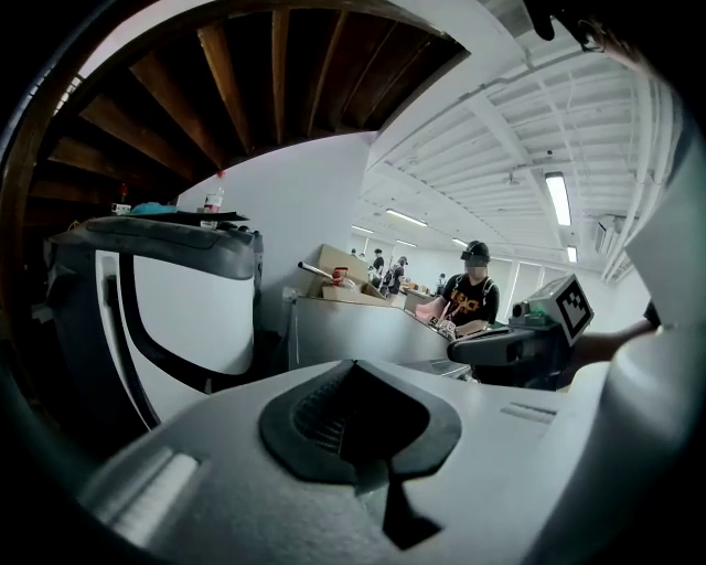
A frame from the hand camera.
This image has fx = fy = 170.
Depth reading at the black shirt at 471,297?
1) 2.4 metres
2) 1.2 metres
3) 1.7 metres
2)
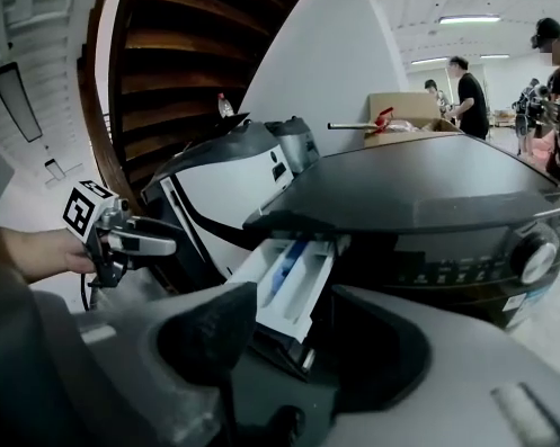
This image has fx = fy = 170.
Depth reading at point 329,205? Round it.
0.3 metres
